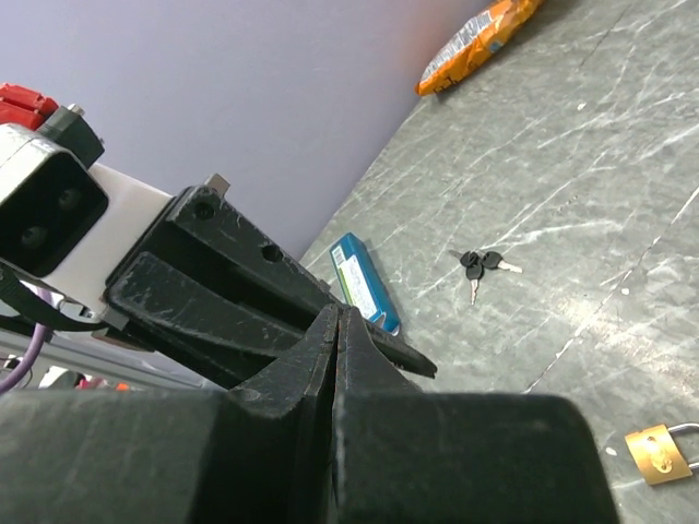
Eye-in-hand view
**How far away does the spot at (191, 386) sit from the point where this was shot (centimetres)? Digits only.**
86.8

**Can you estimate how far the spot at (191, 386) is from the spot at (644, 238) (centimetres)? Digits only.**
81.6

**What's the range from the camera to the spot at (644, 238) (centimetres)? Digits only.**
40.5

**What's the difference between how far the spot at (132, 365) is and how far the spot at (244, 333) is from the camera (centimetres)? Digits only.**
62.9

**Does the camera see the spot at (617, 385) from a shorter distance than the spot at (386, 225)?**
Yes

